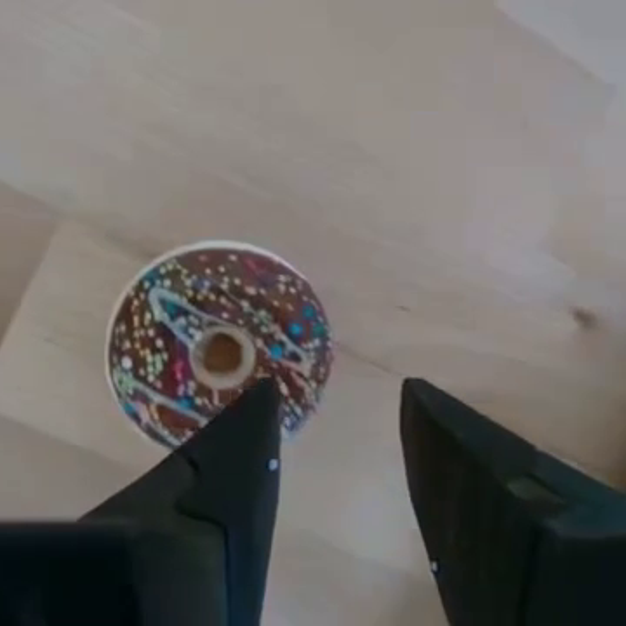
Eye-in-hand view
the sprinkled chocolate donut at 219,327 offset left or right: left 3 cm
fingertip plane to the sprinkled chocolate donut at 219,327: 2 cm
